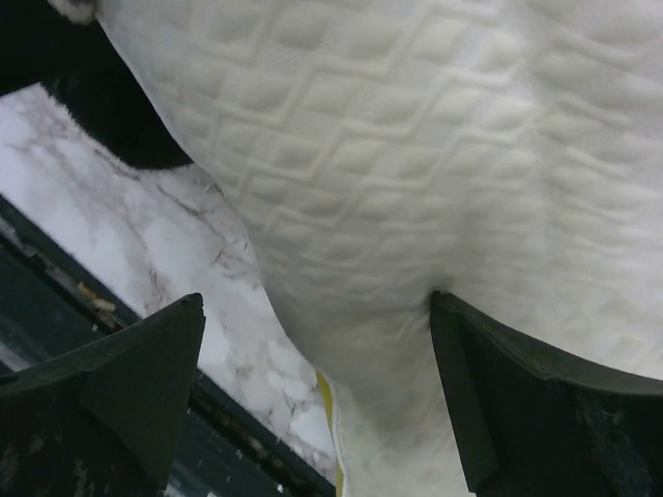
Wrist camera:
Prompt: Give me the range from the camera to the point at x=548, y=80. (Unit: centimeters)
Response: about 11.4 cm

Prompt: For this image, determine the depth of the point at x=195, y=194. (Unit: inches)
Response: about 8.7 in

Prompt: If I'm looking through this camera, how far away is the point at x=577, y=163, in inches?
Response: about 5.0 in

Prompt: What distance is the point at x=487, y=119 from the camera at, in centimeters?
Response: about 11.5 cm

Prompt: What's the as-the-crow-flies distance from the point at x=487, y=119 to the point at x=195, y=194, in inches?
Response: about 6.3 in

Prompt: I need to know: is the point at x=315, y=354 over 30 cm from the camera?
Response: no

